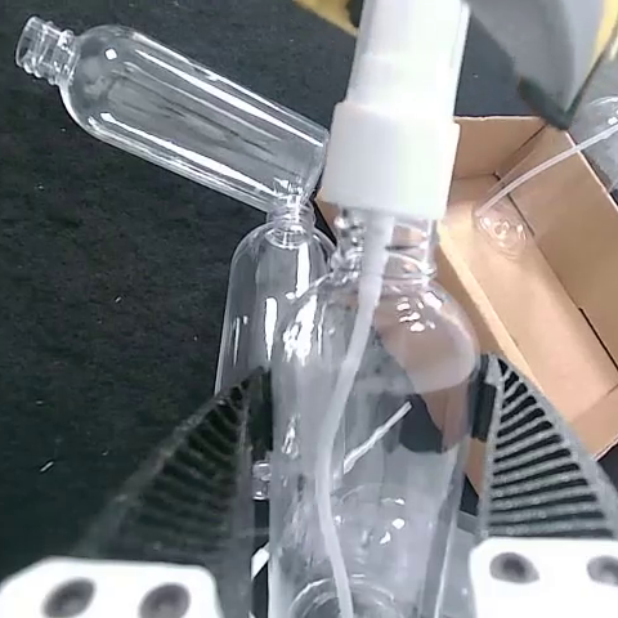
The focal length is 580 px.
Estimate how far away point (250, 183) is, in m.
0.234
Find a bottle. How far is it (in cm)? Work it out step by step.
Location: (140, 97)
Edge pixels: (144, 157), (192, 61)
Size in the image = sqrt((192 - 144)^2 + (157 - 61)^2) = 107 px
Physical size ≈ 4.0 cm
Depth = focal length * physical size / size in the image = 580 * 4.0 / 107 = 21.7 cm
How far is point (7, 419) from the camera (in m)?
0.171
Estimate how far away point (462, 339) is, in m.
0.126
